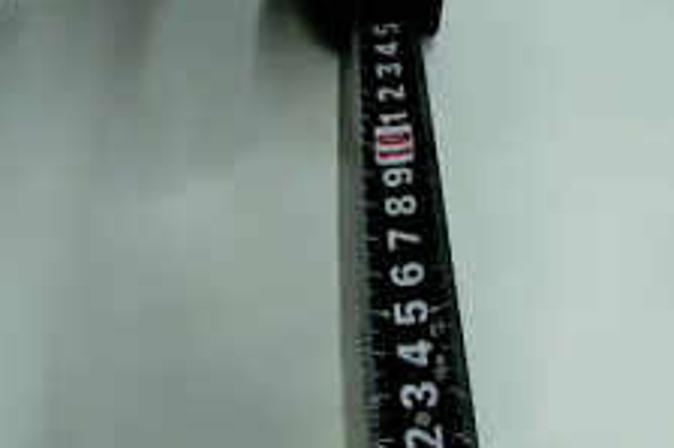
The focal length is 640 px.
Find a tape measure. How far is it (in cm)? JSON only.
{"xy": [422, 446], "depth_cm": 11.7}
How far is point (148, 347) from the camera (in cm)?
16.3
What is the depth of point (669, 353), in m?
0.158
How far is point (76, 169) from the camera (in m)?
0.198
